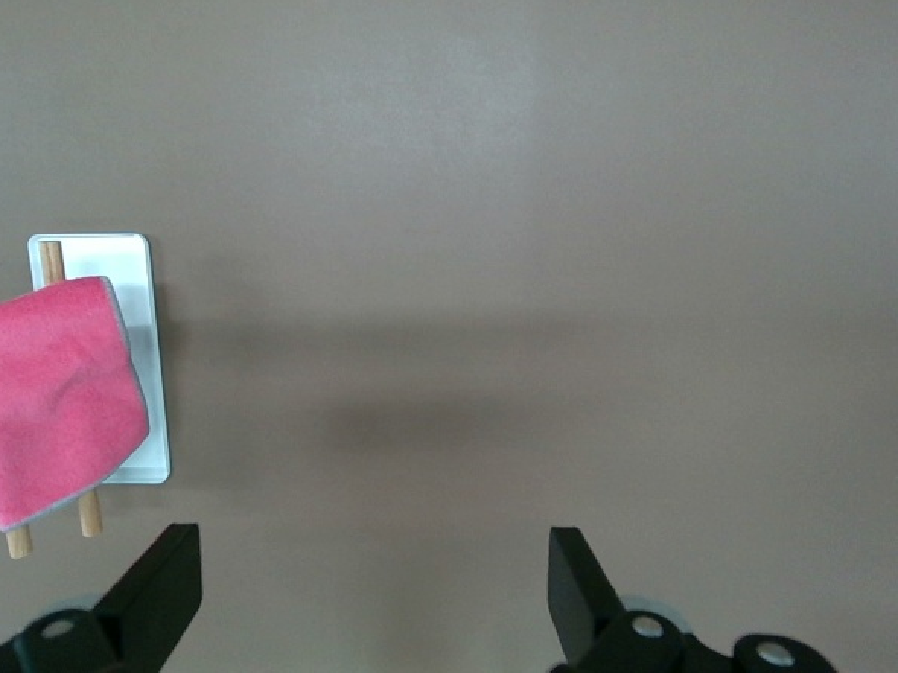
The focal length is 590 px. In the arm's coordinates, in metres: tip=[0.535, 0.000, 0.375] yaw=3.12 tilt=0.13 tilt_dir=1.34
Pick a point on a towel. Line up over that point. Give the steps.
Towel: at (50, 396)
Where the gripper would land: (415, 291)
Error right in the picture: about -0.268 m
Error up in the picture: about -0.054 m
Picture right, in the arm's axes = (cos(yaw), sin(yaw)) = (cos(3.12), sin(3.12)) = (-1.000, 0.022)
Picture up, in the arm's axes = (-sin(yaw), cos(yaw)) = (-0.022, -1.000)
Move = error right * picture right + error up * picture up = -0.268 * (-1.000, 0.022) + (-0.054) * (-0.022, -1.000) = (0.269, 0.048) m
New position = tip + move = (0.535, 0.000) + (0.269, 0.048) = (0.804, 0.048) m
Length of the move = sqrt(0.269^2 + 0.048^2) = 0.273 m
Already lined up (within 0.02 m)? 0.273 >= 0.02, so no
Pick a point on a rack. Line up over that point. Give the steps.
Rack: at (146, 300)
Where the gripper would land: (415, 291)
Error right in the picture: about -0.244 m
Error up in the picture: about -0.004 m
Picture right, in the arm's axes = (cos(yaw), sin(yaw)) = (cos(3.12), sin(3.12)) = (-1.000, 0.022)
Picture up, in the arm's axes = (-sin(yaw), cos(yaw)) = (-0.022, -1.000)
Move = error right * picture right + error up * picture up = -0.244 * (-1.000, 0.022) + (-0.004) * (-0.022, -1.000) = (0.244, -0.001) m
New position = tip + move = (0.535, 0.000) + (0.244, -0.001) = (0.779, -0.001) m
Length of the move = sqrt(0.244^2 + (-0.001)^2) = 0.244 m
Already lined up (within 0.02 m)? 0.244 >= 0.02, so no
